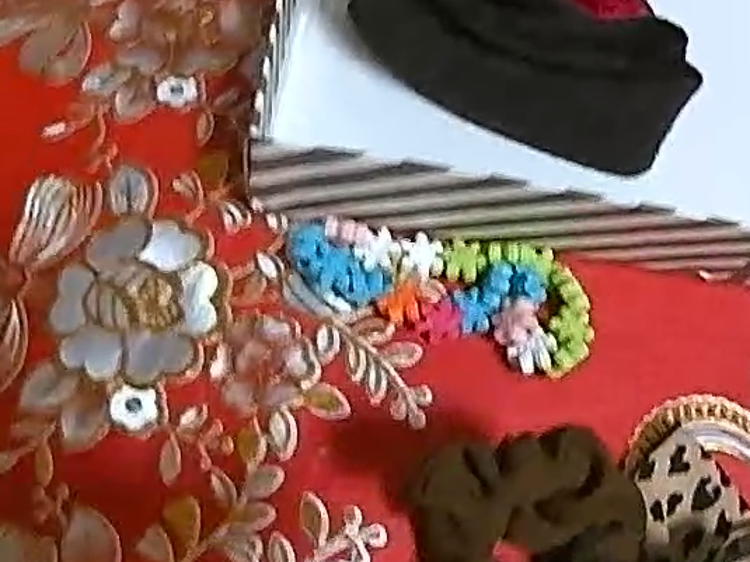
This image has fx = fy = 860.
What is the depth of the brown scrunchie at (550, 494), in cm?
21.7
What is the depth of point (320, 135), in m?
0.253
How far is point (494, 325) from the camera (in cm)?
24.2
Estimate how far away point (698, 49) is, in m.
0.300
